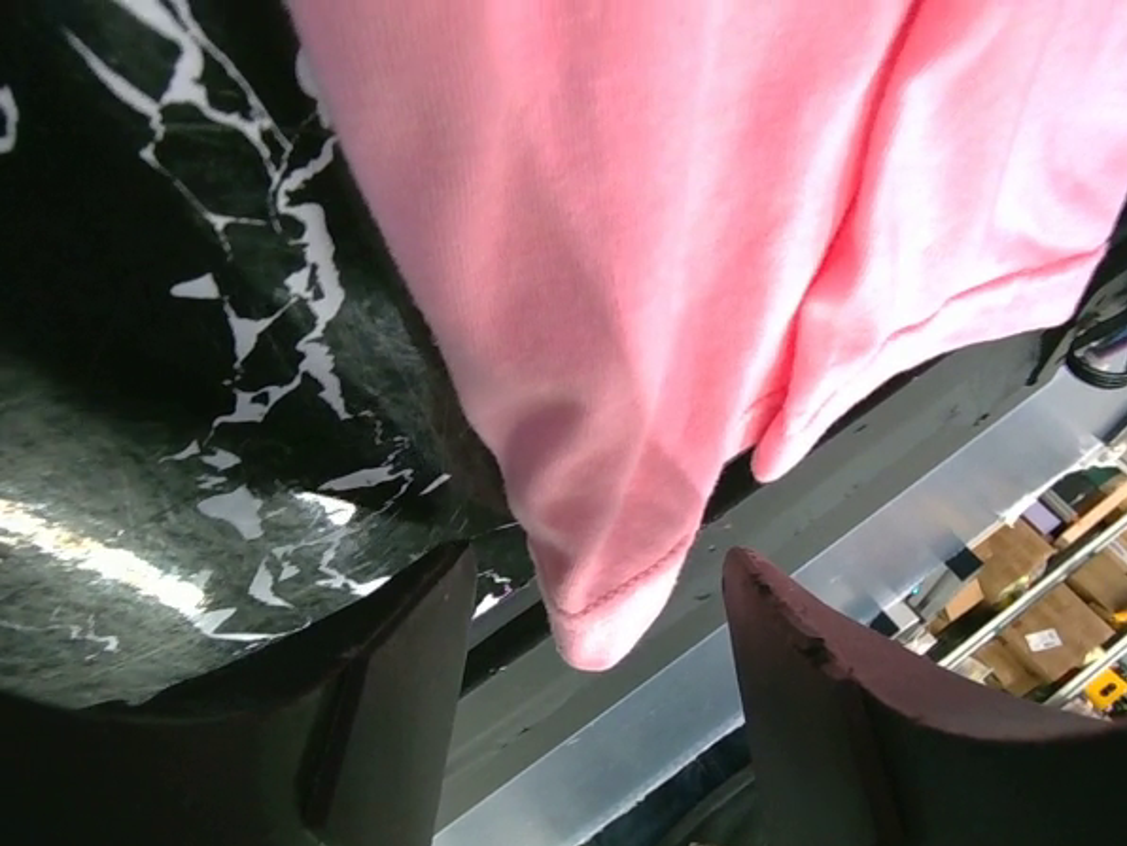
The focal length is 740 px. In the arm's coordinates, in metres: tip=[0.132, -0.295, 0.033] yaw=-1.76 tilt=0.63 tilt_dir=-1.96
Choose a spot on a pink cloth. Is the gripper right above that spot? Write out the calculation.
Pink cloth: at (677, 226)
Spot straight below the gripper: (598, 556)
Gap right in the picture ~ 0.016 m
Gap up in the picture ~ 0.071 m
Picture right, in the arm's axes = (cos(yaw), sin(yaw)) = (cos(-1.76), sin(-1.76)) = (-0.188, -0.982)
Picture up, in the arm's axes = (-sin(yaw), cos(yaw)) = (0.982, -0.188)
Move = gap right * picture right + gap up * picture up = 0.016 * (-0.188, -0.982) + 0.071 * (0.982, -0.188) = (0.067, -0.029) m
Goal = tip + move = (0.132, -0.295) + (0.067, -0.029) = (0.199, -0.324) m
Distance to move = sqrt(0.067**2 + (-0.029)**2) = 0.073 m
Lined up (within 0.02 m)? 0.073 >= 0.02, so no
